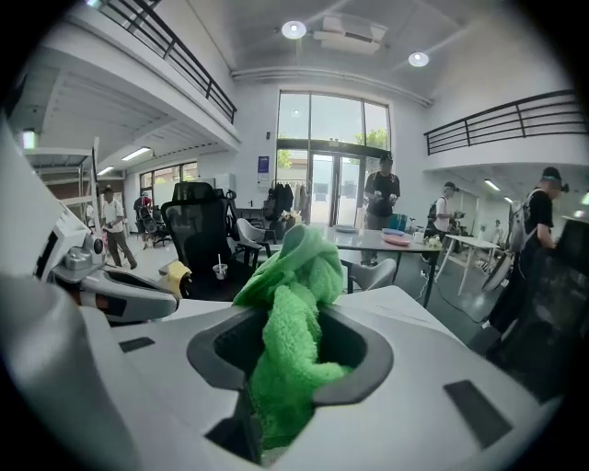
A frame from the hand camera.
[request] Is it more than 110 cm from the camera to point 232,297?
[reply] nope
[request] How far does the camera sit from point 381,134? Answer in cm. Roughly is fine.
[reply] I'd estimate 327 cm.
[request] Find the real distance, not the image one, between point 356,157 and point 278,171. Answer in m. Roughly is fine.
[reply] It comes to 2.30 m.
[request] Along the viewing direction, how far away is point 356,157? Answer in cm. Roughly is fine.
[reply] Roughly 352 cm from the viewpoint.
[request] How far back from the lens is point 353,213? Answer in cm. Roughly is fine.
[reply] The camera is 385 cm from point 353,213.
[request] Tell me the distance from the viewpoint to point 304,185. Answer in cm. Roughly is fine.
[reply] Its depth is about 372 cm.
